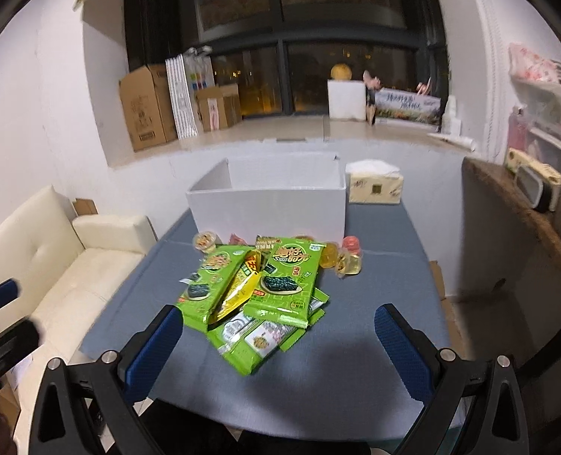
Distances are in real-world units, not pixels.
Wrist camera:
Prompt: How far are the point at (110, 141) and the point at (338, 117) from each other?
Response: 40.6 in

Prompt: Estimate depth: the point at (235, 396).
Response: 8.3 in

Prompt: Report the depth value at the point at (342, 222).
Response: 15.0 in

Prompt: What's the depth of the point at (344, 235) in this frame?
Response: 17.5 in

